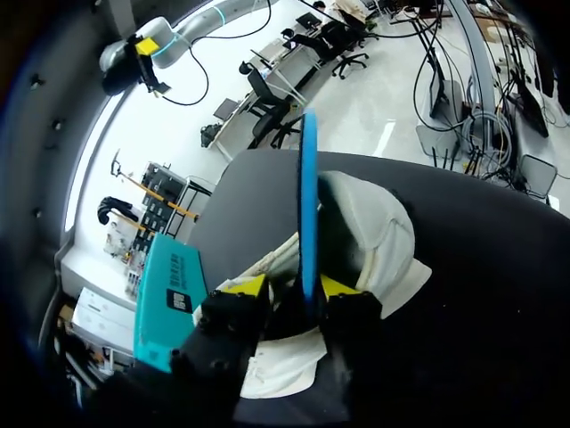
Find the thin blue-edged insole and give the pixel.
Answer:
[309,201]

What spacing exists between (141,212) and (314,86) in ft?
11.317

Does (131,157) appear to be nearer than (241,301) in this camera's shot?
No

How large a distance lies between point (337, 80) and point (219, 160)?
227.6 cm

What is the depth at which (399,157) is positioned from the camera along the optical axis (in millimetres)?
1049

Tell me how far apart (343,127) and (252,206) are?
1.612 m

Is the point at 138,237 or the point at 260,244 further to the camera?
the point at 138,237

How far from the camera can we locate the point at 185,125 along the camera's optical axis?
2.418 m

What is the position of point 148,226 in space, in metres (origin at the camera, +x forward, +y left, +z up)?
(2.223, 2.107, -0.255)

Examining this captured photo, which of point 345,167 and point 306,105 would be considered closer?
point 345,167

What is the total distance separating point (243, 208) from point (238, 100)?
9.700 ft

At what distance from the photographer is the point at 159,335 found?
0.191 metres

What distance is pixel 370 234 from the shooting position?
0.098 metres

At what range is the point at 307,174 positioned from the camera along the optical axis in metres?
0.088

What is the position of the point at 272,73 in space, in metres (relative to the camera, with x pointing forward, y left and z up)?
(2.403, 0.271, 2.159)

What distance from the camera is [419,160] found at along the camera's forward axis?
891 mm

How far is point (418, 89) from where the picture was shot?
111.0cm

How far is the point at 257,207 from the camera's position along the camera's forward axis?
0.399 m
